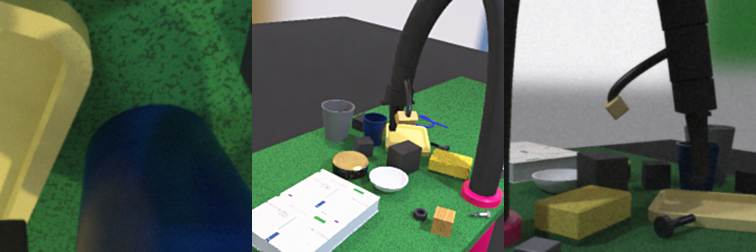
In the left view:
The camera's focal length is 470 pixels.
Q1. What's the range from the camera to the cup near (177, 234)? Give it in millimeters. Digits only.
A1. 109

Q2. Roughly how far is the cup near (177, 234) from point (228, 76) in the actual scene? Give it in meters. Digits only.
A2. 0.064

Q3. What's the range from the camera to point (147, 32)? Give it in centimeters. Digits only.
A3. 13.9

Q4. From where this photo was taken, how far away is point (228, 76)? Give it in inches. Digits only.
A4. 6.0

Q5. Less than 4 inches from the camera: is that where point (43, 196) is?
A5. No.

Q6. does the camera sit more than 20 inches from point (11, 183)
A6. No.

